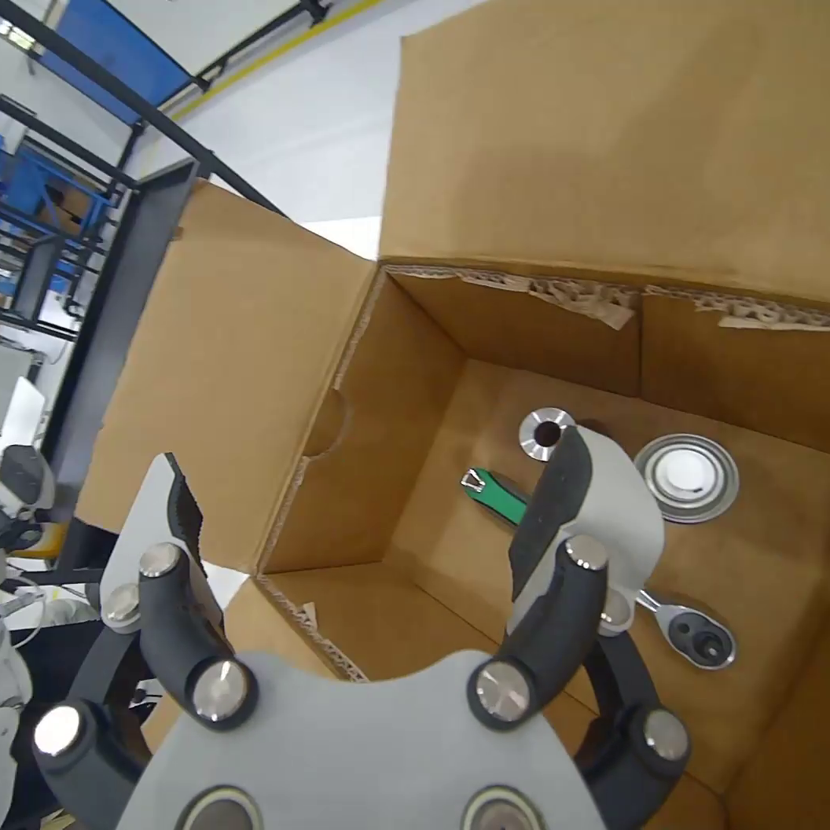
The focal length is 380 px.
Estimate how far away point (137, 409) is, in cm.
23.0
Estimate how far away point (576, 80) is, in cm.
15.4
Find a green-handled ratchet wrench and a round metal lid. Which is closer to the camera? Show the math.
Green-handled ratchet wrench: pixel (501, 496), depth ~ 30.5 cm
Round metal lid: pixel (687, 478), depth ~ 24.8 cm
Compare the depths: 24.8 < 30.5
Answer: round metal lid
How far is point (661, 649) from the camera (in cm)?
24.2
